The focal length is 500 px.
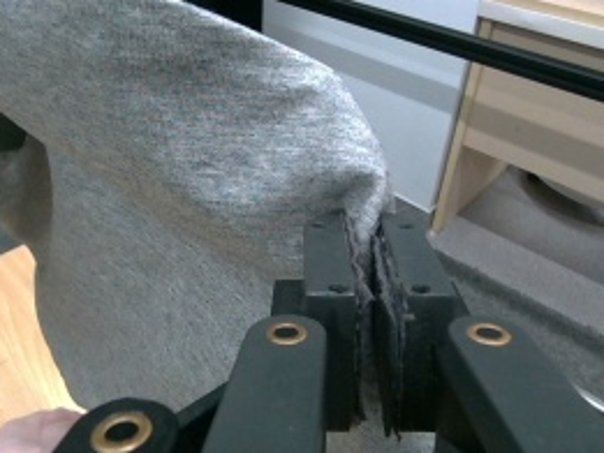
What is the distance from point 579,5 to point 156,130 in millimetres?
1232

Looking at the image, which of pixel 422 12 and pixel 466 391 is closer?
pixel 466 391

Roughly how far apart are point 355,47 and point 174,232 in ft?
4.619

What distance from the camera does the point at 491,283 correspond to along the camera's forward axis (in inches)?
55.65

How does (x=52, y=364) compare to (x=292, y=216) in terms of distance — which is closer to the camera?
(x=292, y=216)

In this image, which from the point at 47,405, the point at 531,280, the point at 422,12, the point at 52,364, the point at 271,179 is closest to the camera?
the point at 271,179

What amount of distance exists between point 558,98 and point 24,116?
1.259 meters

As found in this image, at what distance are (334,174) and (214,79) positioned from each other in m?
0.033

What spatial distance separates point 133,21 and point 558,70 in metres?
0.891

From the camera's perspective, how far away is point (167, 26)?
0.336 ft

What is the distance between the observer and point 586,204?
5.408 feet

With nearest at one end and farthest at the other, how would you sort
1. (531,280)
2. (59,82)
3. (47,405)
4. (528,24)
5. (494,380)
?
(494,380) < (59,82) < (47,405) < (528,24) < (531,280)

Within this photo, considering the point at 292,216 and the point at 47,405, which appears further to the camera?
the point at 47,405

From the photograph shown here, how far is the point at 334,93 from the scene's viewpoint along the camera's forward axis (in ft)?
0.356

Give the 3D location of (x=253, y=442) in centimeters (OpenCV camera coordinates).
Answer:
(-0.5, 2.2, 5.1)

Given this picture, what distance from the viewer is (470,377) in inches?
2.39

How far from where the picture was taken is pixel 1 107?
16.0 cm

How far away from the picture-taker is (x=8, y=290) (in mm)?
545

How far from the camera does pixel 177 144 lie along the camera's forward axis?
0.116 m

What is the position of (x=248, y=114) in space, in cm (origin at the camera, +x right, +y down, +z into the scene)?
(-1.2, -2.5, 11.0)

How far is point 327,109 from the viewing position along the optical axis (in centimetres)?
10.7

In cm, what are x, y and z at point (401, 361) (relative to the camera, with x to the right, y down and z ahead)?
(1.5, 2.1, 7.6)

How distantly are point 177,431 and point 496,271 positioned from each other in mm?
1518
